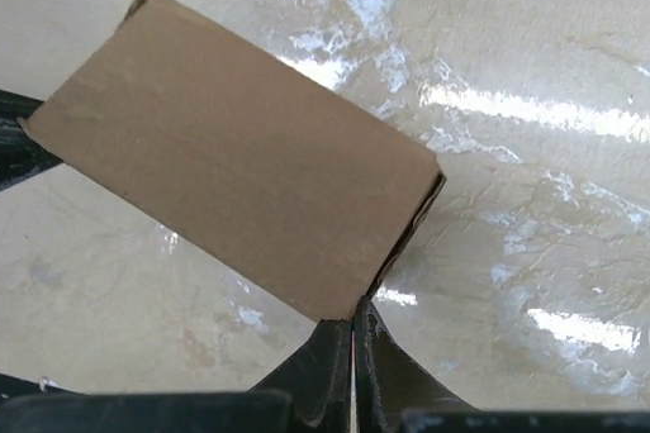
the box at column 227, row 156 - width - 6.1 cm
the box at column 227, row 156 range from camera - 14.5 cm
